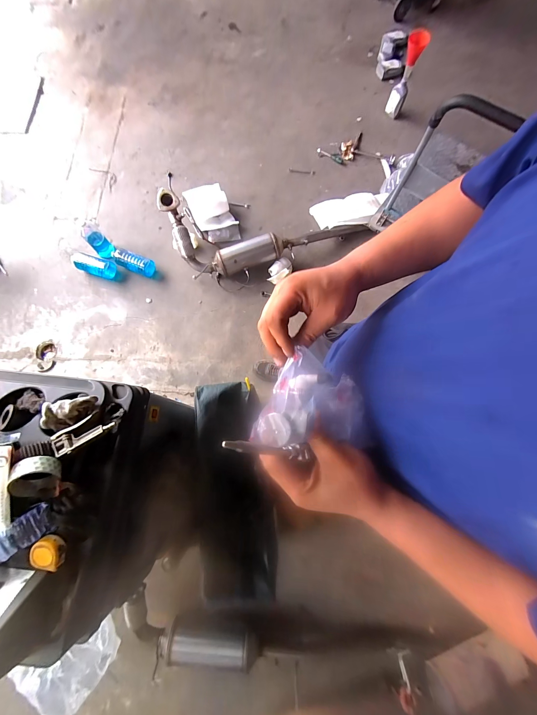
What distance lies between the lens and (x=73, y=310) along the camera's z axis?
5.068 ft

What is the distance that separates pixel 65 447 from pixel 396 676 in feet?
4.774

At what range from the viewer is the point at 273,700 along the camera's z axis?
1.079 meters

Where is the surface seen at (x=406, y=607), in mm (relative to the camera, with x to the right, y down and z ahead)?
(617, 1120, 1250)

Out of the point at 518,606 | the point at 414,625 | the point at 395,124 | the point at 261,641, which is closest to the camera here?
the point at 518,606

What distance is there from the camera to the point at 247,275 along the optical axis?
1.480m

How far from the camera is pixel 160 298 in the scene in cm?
151.9

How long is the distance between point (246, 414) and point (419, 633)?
1242mm

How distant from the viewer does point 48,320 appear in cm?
154.0

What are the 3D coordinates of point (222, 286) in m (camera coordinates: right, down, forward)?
(-0.245, -0.381, 1.504)

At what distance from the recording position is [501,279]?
21.2 cm

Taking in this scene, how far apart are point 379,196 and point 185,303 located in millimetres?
1285

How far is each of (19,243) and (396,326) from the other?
2260 millimetres

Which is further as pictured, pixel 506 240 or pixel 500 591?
pixel 500 591

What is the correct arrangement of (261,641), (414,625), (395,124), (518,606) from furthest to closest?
(395,124)
(414,625)
(261,641)
(518,606)

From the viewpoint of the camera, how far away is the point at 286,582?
1265 millimetres

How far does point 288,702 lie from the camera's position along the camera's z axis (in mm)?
1077

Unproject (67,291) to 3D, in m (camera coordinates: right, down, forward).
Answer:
(-1.130, -0.373, 1.573)

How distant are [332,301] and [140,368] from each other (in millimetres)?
1336

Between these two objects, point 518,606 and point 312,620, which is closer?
point 518,606

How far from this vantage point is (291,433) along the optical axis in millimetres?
261

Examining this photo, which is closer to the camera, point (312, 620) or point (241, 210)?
point (312, 620)
